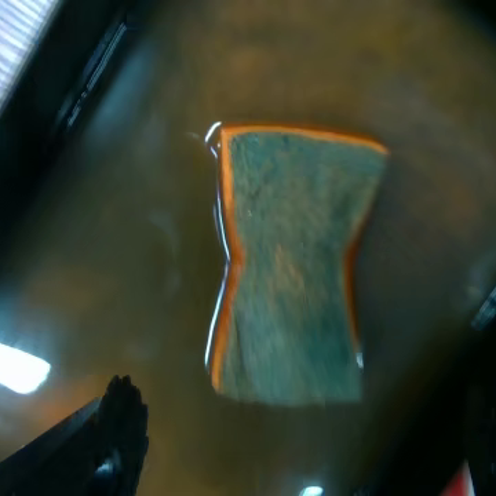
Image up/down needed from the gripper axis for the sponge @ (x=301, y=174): up
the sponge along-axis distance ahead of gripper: 2.6 inches
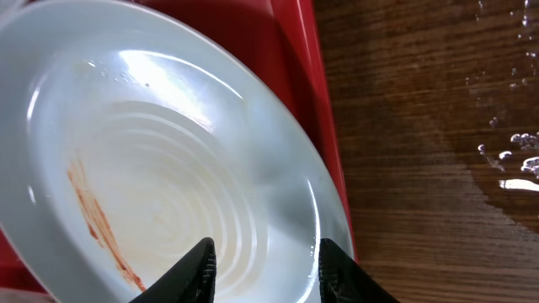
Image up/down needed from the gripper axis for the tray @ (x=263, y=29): up
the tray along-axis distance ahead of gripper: 1.2 inches
